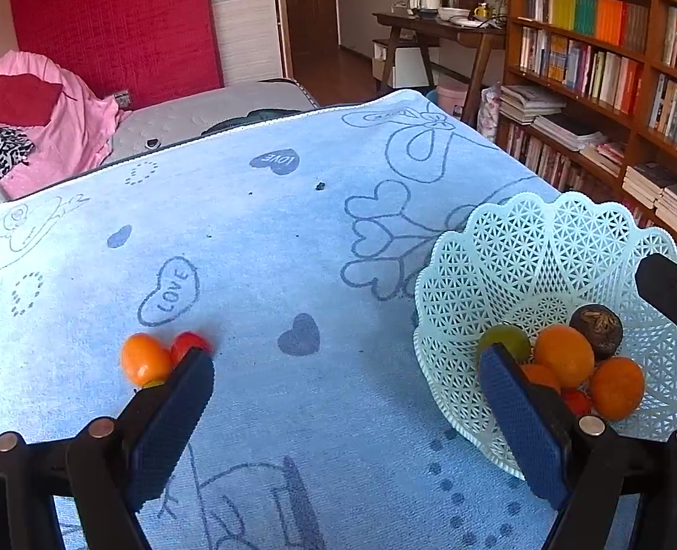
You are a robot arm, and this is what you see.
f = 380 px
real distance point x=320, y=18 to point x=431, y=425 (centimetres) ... 570.0
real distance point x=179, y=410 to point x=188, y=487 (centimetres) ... 14.2
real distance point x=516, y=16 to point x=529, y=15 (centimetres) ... 7.3
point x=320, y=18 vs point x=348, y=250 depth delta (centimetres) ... 415.6
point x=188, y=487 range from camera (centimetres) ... 18.7
